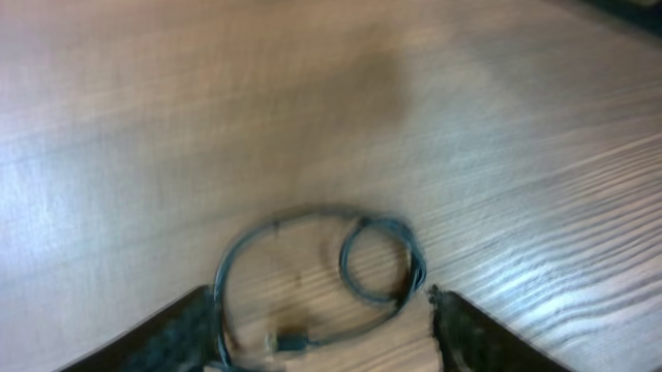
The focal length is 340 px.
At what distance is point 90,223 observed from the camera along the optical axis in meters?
0.20

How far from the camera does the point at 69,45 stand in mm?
192

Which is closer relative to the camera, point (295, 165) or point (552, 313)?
point (295, 165)

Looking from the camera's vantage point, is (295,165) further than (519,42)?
No

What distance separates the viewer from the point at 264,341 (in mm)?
220

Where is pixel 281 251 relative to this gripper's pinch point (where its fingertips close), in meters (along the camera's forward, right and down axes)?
(0.126, -0.032, 0.009)

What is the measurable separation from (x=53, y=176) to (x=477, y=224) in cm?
28.1

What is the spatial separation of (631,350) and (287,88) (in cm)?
36.6

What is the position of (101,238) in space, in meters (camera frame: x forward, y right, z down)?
(0.198, -0.137, 0.030)

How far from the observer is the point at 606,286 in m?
0.28

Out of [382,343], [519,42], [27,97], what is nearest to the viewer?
[27,97]

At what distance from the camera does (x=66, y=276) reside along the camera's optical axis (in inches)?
7.63

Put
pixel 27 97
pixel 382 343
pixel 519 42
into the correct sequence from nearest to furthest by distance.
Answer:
pixel 27 97, pixel 382 343, pixel 519 42

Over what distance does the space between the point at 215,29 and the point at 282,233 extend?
0.14 metres

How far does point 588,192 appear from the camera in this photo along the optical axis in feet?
0.91

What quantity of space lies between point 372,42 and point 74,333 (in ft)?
0.86

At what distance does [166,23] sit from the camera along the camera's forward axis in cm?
20.4

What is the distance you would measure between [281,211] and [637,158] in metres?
0.31

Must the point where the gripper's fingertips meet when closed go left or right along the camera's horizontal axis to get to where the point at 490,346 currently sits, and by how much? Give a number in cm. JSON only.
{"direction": "right", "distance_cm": 3.3}

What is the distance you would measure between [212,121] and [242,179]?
41mm

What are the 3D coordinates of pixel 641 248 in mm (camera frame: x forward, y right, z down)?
(292, 273, 54)

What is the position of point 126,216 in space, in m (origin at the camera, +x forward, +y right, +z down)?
(0.200, -0.123, 0.018)

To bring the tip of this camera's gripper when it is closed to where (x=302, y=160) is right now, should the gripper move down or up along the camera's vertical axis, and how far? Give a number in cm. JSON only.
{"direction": "up", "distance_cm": 5.1}

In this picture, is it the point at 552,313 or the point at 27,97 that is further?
the point at 552,313

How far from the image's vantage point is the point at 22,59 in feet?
0.61

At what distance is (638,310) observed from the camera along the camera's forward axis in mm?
293

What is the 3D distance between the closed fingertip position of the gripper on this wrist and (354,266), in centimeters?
14.0
